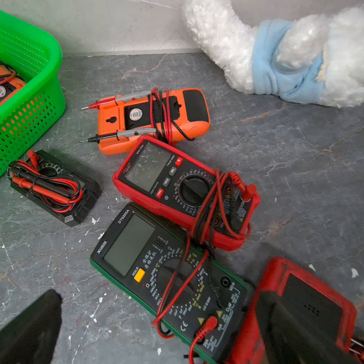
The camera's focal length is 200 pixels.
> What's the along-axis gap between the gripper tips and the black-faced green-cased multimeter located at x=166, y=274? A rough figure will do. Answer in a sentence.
Ignoring sideways offset, the black-faced green-cased multimeter located at x=166, y=274 is ahead of the fingertips along the approach axis by 0.09 m.
